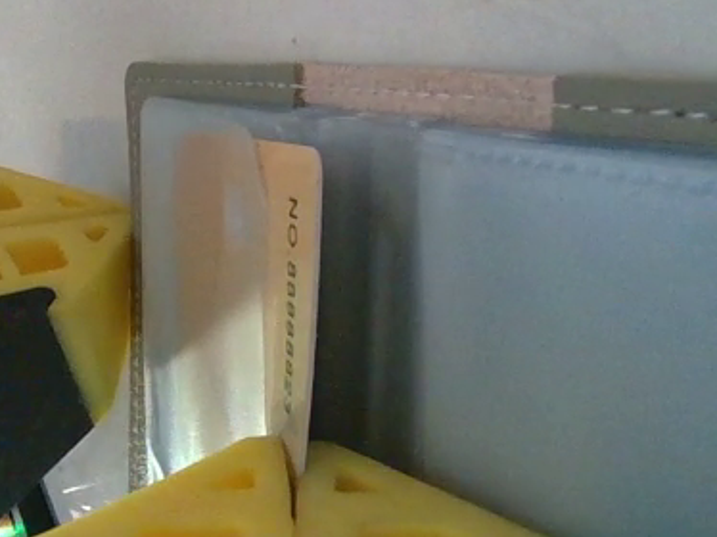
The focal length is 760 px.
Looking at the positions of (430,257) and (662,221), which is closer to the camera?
(662,221)

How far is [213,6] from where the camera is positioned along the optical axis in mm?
124

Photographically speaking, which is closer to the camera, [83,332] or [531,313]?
[531,313]

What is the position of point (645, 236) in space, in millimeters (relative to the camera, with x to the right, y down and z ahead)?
(24, -3, 67)

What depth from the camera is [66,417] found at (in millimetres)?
141

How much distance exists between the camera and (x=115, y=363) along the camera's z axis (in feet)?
0.481

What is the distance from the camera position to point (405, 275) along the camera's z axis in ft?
0.299

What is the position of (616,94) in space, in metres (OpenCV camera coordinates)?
(0.023, -0.016, 0.069)

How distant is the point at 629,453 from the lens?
72mm

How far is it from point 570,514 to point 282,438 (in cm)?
3.3

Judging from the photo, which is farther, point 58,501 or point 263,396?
point 58,501

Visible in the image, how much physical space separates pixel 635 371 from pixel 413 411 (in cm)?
3.0

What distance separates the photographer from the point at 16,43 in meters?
0.227

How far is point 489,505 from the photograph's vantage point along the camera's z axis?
86 mm

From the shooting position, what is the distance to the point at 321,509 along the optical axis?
0.075 meters

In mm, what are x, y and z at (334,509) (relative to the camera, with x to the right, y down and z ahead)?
(-2, 23, 75)

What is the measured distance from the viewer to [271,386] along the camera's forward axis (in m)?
0.095

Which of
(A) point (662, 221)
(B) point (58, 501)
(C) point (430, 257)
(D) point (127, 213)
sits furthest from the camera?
(B) point (58, 501)

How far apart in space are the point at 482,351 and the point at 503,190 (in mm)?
18

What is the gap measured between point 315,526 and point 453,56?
5.1cm

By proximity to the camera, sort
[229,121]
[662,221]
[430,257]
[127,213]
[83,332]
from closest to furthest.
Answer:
[662,221] < [430,257] < [229,121] < [83,332] < [127,213]

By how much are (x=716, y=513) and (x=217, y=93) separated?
0.094 meters

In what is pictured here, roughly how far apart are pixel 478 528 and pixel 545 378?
0.052 feet
